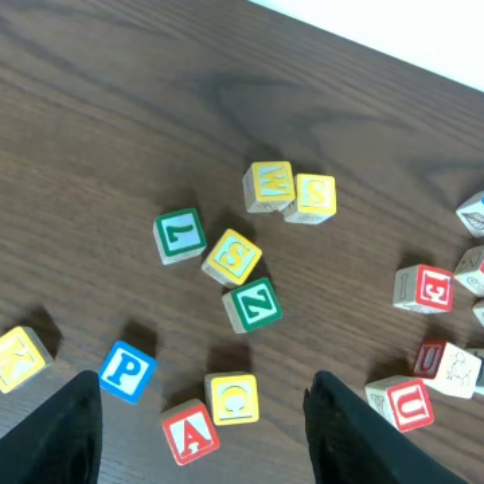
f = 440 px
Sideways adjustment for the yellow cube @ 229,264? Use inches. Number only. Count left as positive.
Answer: -0.8
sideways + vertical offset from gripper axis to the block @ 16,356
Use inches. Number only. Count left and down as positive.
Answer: 4.5, 4.3
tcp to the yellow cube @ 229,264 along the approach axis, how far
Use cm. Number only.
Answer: 19.5
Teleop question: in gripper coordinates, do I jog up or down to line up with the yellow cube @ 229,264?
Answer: down
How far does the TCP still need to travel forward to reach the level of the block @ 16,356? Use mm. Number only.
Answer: 139
